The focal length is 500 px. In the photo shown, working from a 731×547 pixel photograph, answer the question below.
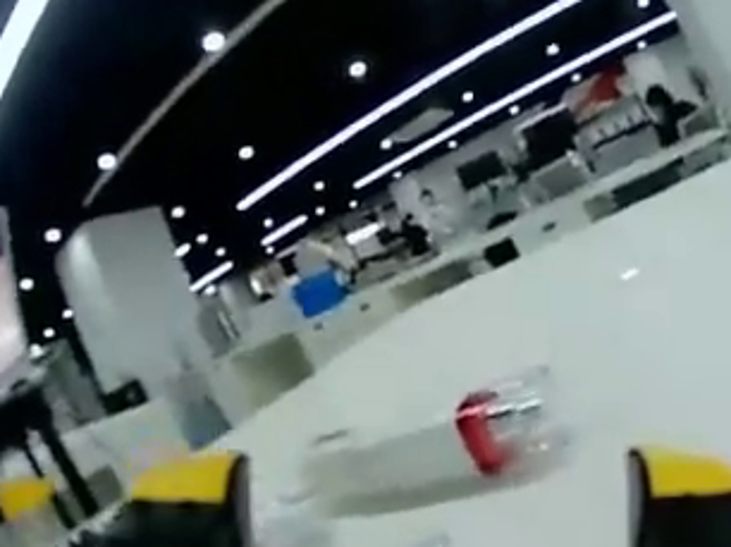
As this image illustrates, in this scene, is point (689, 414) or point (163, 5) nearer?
point (689, 414)

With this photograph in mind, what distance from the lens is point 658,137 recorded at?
288.4cm

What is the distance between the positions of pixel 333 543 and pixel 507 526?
100mm

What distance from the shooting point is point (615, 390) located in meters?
0.246

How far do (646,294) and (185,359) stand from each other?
439.2 cm

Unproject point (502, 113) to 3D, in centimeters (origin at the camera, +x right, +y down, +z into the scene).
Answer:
(144.2, -170.7, 497.8)

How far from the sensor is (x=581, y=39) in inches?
173.95

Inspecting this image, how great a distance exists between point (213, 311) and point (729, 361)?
3988mm

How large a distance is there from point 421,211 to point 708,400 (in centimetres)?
481.5

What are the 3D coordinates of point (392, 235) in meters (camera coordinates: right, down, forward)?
(0.278, -0.388, 5.060)

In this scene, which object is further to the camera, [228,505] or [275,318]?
[275,318]

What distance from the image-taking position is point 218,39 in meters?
2.888

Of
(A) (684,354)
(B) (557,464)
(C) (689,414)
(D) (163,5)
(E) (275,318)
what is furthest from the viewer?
(E) (275,318)

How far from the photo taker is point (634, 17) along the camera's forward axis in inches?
158.43

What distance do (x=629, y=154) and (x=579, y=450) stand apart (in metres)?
3.412

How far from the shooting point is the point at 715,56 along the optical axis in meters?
1.985

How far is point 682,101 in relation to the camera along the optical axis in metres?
2.754

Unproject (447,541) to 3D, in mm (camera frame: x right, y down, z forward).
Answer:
(24, 90, 148)

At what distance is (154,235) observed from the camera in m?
4.815

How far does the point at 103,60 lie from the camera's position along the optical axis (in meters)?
2.856

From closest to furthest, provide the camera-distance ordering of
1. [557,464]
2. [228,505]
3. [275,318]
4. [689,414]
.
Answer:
[228,505] → [689,414] → [557,464] → [275,318]

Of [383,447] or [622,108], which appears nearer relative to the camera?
[383,447]

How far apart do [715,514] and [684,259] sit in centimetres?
40.0
